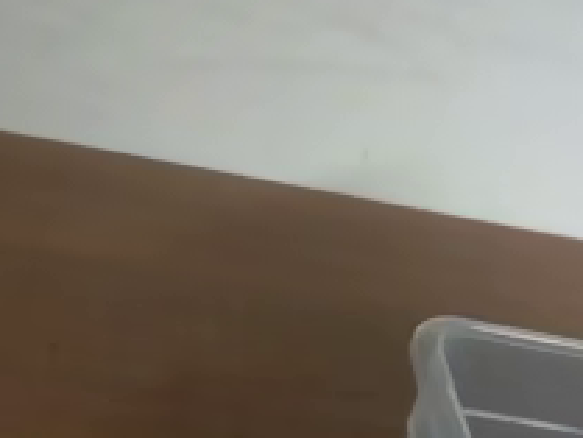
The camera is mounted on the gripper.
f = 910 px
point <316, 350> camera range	46.0 cm
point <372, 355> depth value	46.9 cm
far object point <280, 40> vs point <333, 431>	Point <280, 40>
